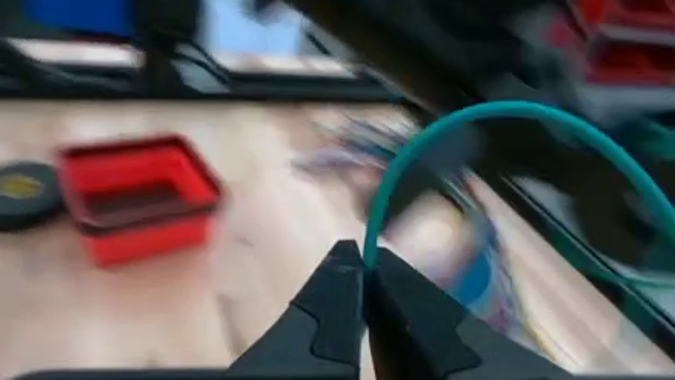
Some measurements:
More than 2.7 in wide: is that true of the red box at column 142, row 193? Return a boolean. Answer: True
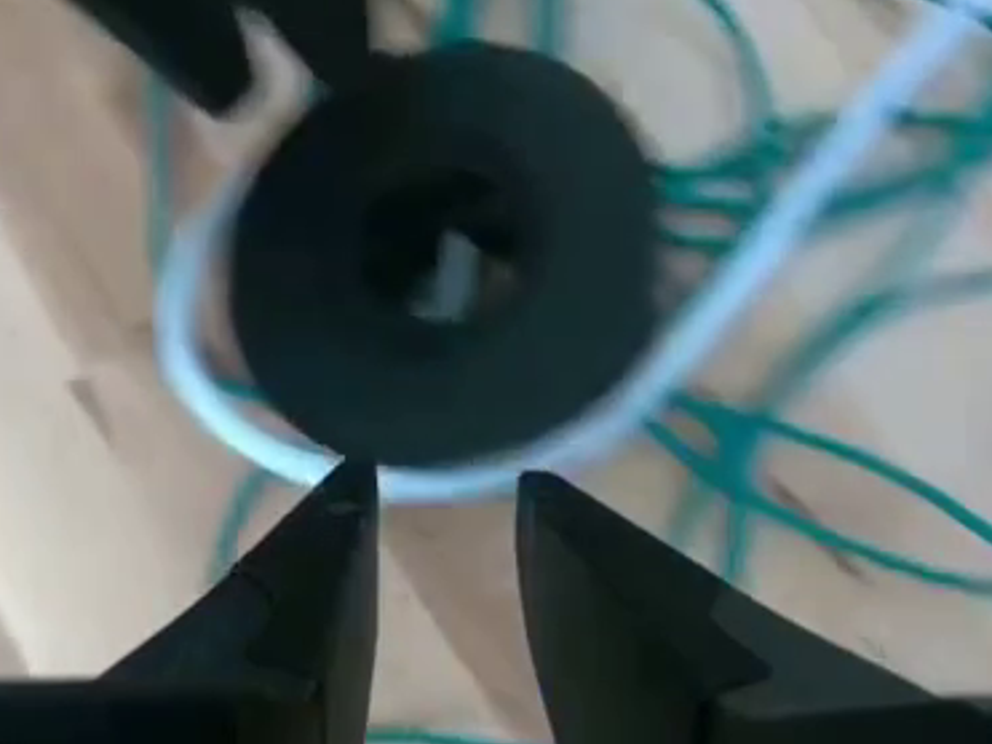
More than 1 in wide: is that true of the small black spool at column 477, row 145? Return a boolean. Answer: True
